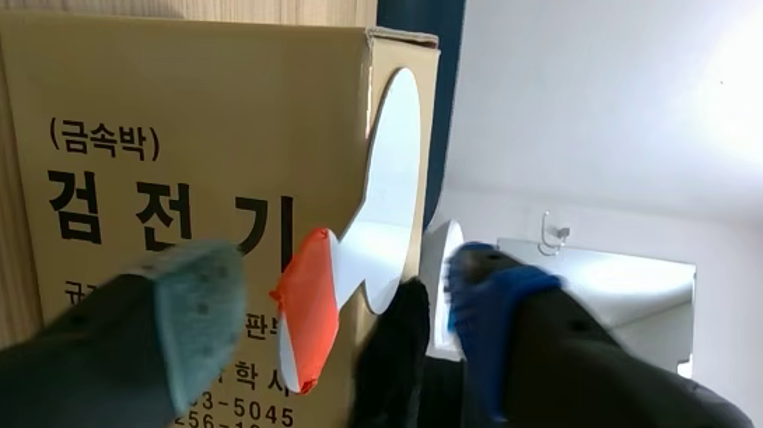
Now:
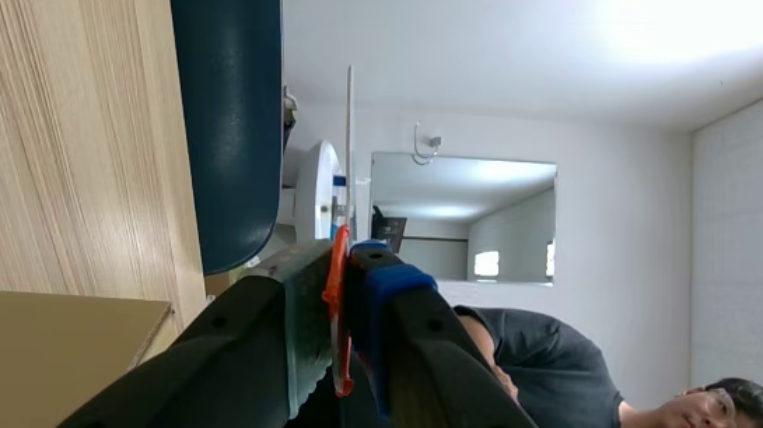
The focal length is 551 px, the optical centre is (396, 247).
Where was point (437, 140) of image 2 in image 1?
[565, 231]
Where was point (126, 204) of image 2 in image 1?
hidden
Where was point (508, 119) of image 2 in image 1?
[642, 216]
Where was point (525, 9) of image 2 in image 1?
[670, 95]
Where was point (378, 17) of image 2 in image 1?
[518, 101]
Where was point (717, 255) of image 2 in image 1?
out of view
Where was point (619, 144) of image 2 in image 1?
out of view
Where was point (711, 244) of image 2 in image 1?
out of view
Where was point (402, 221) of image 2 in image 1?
hidden
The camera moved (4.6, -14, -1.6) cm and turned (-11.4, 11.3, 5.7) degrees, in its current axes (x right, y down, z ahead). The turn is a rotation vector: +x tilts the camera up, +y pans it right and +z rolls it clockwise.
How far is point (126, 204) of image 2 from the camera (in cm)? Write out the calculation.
Match in image 1: hidden, so can't triangulate
Estimated depth ≈ 39.1 cm
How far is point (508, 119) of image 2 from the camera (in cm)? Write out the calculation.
Match in image 1: (642, 216)
Lens distortion: small
Corrected for the turn = (642, 216) rotated by (11.4, -11.3, -5.7) degrees = (517, 90)
Shift in y = 90 - 119 = -29 px
Pixels from centre = 90 - 247 = -157 px
Depth = (focal length · move down - pixels from centre · move ahead) / shift = (551 · (-14) - (-157) · (-1.6)) / (-29) = (-7714 - 251.2) / (-29) = -7965.2 / (-29) = 274.7 cm
